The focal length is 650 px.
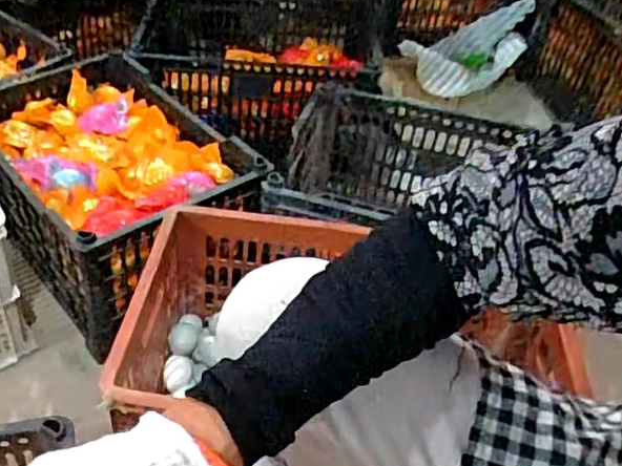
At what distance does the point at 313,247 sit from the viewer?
82.8cm

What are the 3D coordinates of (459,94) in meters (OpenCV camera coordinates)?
(0.318, -0.304, 1.559)

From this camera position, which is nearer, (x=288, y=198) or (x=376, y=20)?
(x=288, y=198)

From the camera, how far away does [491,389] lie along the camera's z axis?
0.436 meters

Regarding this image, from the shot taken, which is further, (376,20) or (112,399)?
(376,20)

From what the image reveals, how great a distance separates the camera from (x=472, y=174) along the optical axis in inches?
14.80

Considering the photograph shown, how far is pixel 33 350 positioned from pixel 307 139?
1.913 feet

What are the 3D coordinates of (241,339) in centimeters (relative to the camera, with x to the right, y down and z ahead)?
(-4.6, 6.9, 41.4)

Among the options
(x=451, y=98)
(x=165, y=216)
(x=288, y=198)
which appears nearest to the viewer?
(x=165, y=216)

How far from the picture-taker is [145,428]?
32.8cm

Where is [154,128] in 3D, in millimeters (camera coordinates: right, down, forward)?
(-255, -170, 1036)

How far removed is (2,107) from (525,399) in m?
0.967

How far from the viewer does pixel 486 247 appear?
36.3 cm

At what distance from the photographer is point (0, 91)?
41.06 inches

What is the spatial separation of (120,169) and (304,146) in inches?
13.95

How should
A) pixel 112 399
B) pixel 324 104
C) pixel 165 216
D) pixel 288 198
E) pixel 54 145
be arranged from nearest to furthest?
pixel 112 399
pixel 165 216
pixel 288 198
pixel 54 145
pixel 324 104

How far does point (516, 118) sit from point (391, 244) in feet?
4.156

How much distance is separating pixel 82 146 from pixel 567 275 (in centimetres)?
81.6

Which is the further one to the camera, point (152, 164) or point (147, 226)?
point (152, 164)

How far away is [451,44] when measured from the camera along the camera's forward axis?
1593mm

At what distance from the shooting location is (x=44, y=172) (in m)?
0.917

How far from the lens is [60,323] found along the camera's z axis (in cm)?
93.0

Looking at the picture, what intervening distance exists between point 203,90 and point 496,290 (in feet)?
3.111
